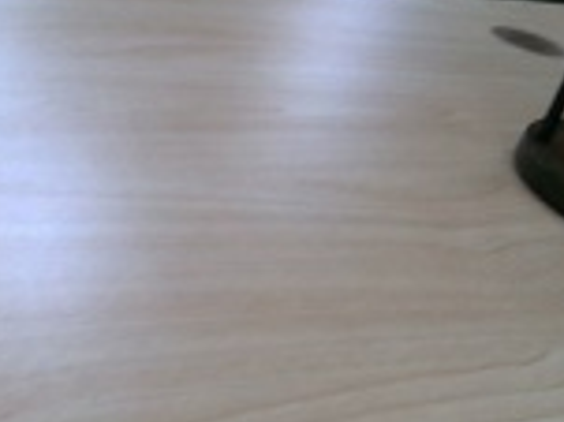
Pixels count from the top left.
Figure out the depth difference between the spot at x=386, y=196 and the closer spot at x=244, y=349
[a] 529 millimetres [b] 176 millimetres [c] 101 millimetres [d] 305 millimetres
c
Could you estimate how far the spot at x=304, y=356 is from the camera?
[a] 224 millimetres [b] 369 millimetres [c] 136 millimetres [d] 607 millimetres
a
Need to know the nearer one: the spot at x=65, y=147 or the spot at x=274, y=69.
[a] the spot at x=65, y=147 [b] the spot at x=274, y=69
a
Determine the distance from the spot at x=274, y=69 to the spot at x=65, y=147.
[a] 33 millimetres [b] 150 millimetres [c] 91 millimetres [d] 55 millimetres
b
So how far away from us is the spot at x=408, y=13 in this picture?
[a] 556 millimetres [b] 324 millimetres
a
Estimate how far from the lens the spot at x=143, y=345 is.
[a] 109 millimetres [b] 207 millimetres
b
